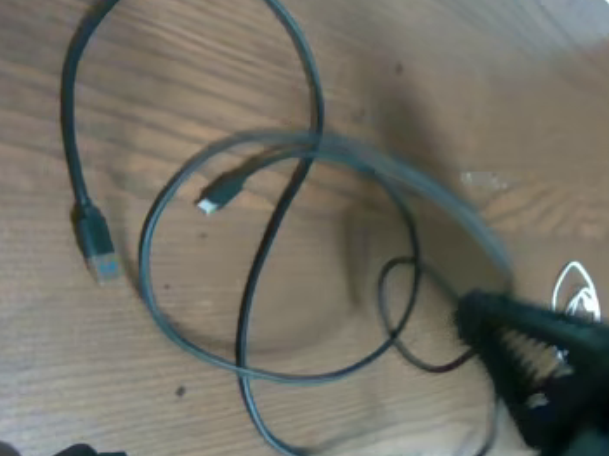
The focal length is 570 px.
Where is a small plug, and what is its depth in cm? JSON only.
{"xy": [91, 228], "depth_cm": 25.3}
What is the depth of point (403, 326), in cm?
43.3
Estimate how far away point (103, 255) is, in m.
0.259
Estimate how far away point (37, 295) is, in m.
0.238
